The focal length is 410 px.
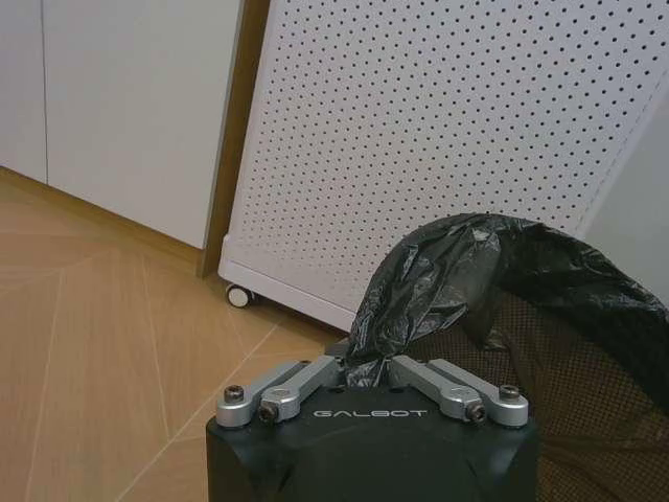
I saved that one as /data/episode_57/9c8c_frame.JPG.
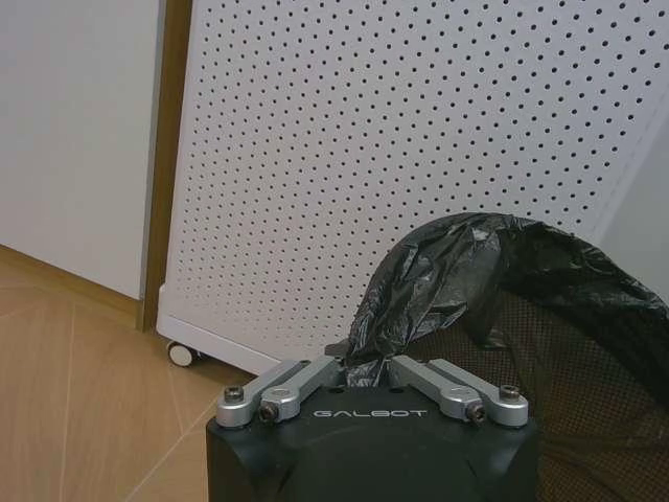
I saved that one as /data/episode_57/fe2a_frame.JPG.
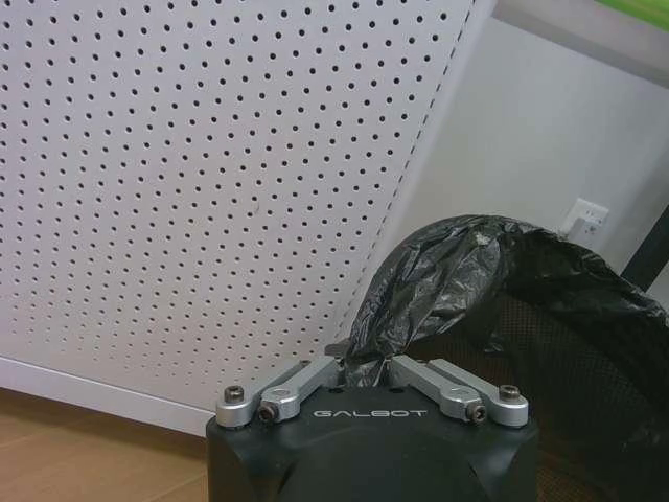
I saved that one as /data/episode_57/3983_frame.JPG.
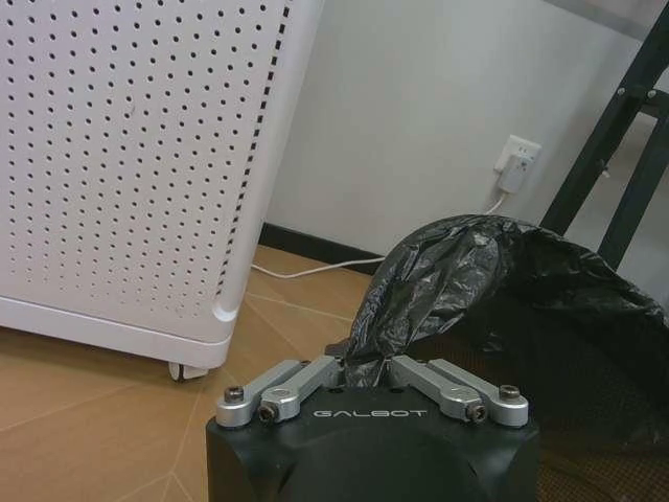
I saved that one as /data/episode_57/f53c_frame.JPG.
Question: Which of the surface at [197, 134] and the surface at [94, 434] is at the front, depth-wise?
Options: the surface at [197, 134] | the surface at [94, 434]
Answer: the surface at [197, 134]

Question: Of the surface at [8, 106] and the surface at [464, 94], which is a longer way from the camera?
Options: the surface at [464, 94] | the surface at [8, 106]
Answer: the surface at [464, 94]

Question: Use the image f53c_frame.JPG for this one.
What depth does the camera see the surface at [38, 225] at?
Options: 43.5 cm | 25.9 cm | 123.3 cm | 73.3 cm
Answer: 43.5 cm

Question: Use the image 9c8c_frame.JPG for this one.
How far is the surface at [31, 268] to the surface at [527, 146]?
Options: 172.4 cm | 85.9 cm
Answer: 85.9 cm

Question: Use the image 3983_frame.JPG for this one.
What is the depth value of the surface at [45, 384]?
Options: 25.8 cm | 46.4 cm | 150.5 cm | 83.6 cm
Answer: 46.4 cm

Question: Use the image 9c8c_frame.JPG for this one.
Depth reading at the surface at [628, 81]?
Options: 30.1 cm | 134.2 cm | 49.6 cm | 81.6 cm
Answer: 49.6 cm

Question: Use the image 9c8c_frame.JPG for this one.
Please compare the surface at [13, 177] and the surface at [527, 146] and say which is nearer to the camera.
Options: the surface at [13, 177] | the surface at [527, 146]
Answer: the surface at [527, 146]

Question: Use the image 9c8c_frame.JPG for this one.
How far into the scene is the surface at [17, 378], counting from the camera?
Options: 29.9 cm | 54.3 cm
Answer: 54.3 cm

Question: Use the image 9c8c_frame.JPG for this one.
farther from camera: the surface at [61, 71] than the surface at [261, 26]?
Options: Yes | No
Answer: Yes

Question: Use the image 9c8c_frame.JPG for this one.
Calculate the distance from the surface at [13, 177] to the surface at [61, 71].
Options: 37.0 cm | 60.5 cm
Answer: 37.0 cm

